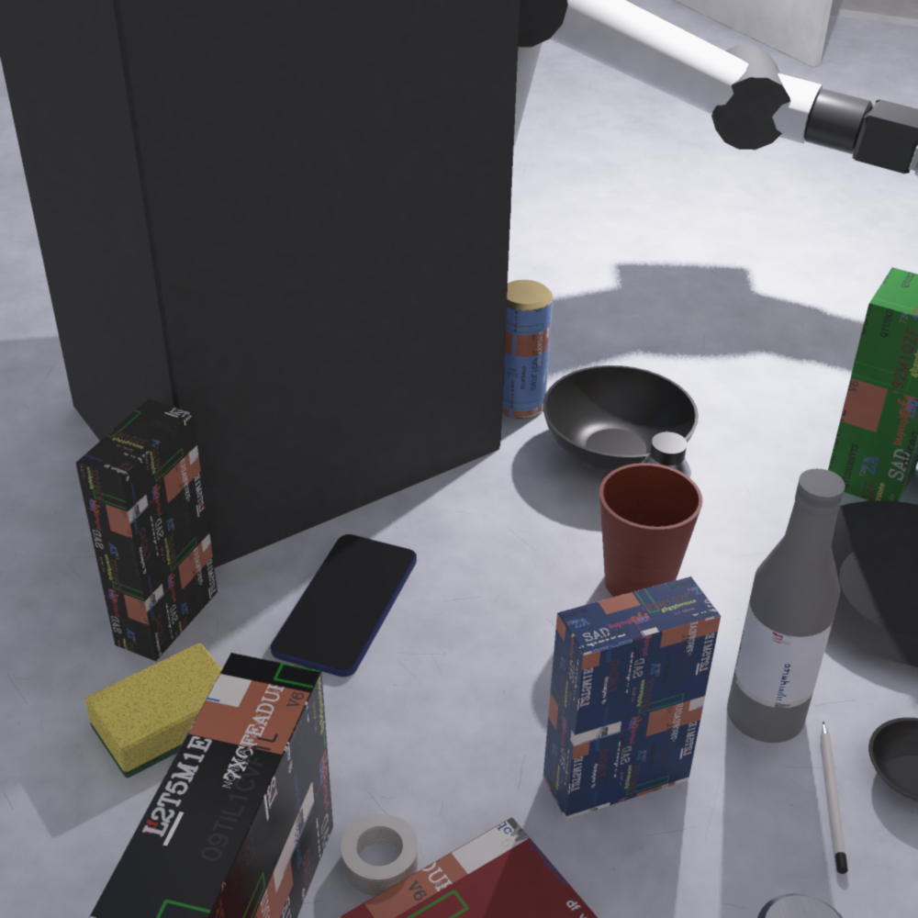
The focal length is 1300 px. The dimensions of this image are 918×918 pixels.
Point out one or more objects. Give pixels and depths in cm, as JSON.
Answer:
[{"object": "pen", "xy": [834, 801], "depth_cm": 93.5}, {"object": "can", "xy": [526, 348], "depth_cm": 124.7}]

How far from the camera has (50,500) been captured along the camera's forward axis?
3.919 ft

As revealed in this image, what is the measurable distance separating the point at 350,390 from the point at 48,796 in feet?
1.318

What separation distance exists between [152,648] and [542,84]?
4.049ft

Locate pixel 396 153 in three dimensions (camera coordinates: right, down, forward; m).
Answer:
(-0.049, -0.235, 1.004)

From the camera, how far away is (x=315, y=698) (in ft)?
2.677

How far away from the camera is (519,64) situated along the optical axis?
1.204m

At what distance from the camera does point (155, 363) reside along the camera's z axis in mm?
1015

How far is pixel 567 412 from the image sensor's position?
50.36 inches

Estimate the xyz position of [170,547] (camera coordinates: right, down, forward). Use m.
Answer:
(-0.224, 0.069, 1.011)

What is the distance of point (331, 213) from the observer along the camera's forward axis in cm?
99.9

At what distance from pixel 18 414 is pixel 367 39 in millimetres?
580

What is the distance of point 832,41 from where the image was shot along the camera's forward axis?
83.60 inches

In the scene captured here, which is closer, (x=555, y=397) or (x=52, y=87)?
(x=52, y=87)

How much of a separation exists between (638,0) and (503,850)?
1758 mm

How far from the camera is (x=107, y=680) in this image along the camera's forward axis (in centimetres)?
102.5

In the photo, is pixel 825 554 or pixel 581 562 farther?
pixel 581 562
